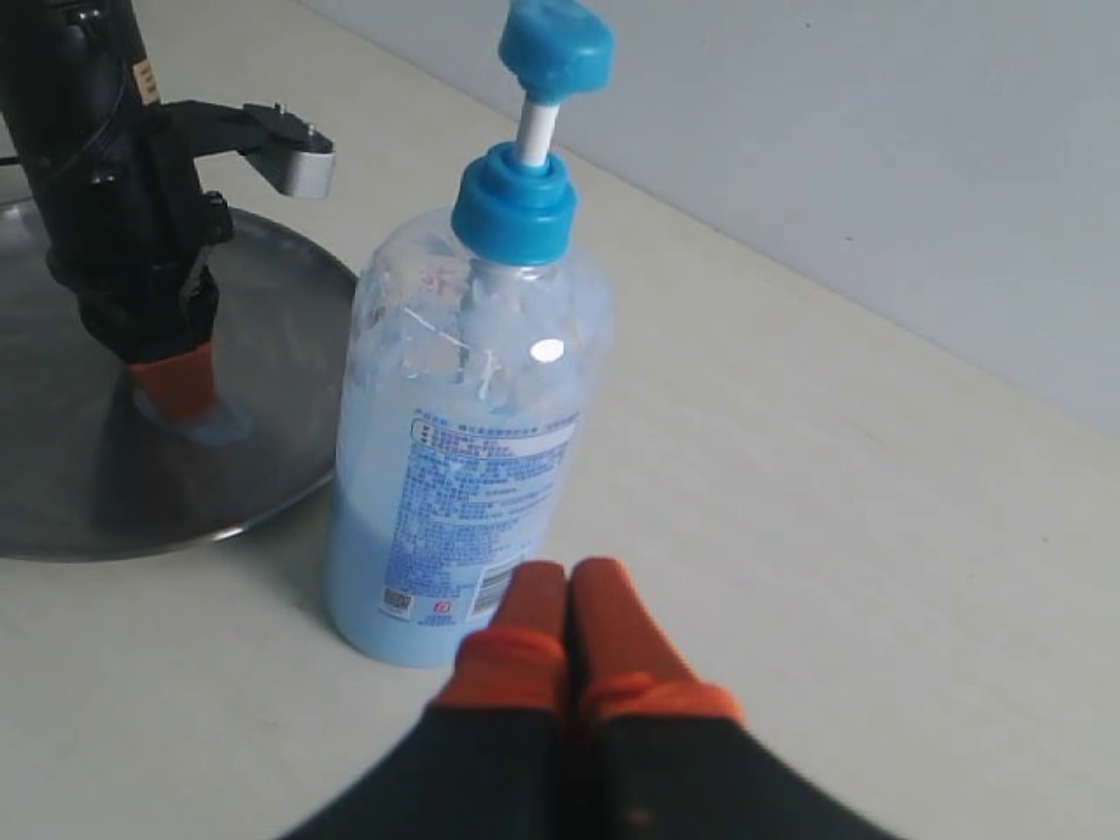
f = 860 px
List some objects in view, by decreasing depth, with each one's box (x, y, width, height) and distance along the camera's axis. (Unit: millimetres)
- dark gray plate: [0, 203, 355, 357], 392 mm
- blue pump bottle: [326, 0, 288, 667], 252 mm

